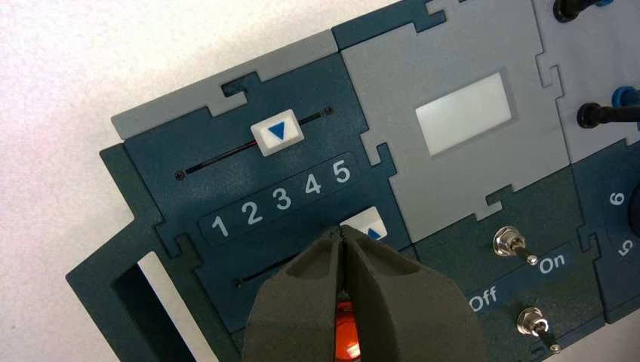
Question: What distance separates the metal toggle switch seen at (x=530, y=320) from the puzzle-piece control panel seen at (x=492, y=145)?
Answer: Approx. 0.103 meters

